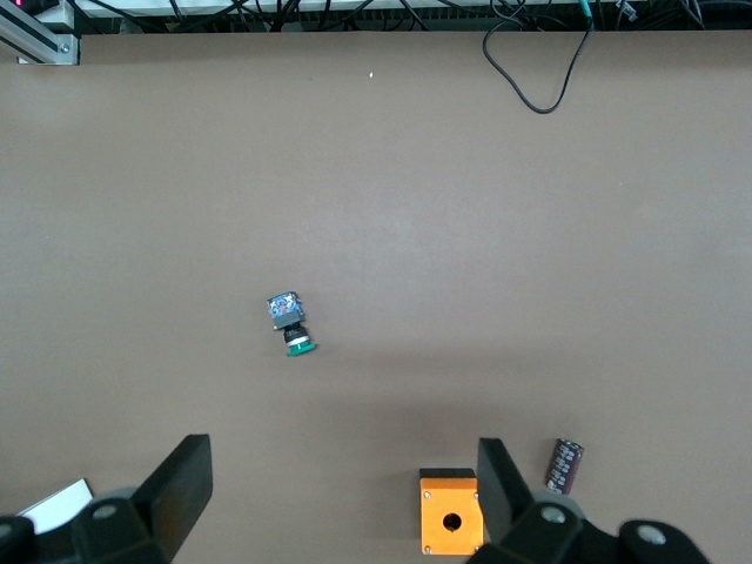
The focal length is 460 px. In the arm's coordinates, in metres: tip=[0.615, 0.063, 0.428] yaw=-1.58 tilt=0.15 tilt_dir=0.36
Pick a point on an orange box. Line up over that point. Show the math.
Orange box: pixel (450, 508)
Where the gripper would land: (386, 337)
Gap right in the image ≈ 0.074 m
Gap up in the image ≈ -0.195 m
Image right, in the arm's axes = (cos(yaw), sin(yaw)) = (cos(-1.58), sin(-1.58)) = (-0.009, -1.000)
Image up, in the arm's axes = (-sin(yaw), cos(yaw)) = (1.000, -0.009)
Move = gap right · image right + gap up · image up = 0.074 · (-0.009, -1.000) + (-0.195) · (1.000, -0.009) = (-0.196, -0.072) m
New position = tip + move = (0.615, 0.063) + (-0.196, -0.072) = (0.419, -0.009) m
Distance to move = √((-0.196)² + (-0.072)²) = 0.209 m
Lined up already (within 0.02 m)? 0.209 ≥ 0.02, so no
